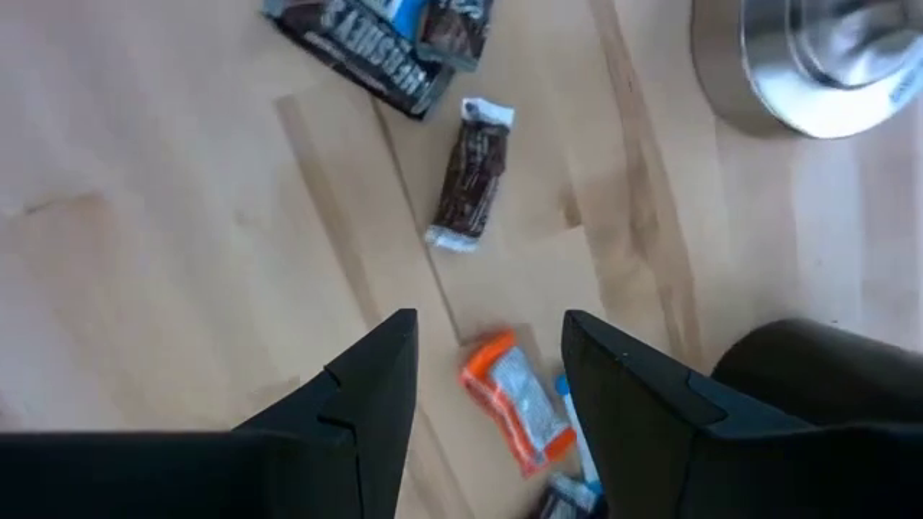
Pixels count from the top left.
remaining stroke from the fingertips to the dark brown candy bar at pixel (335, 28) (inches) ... 5.1
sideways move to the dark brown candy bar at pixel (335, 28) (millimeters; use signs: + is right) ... -64
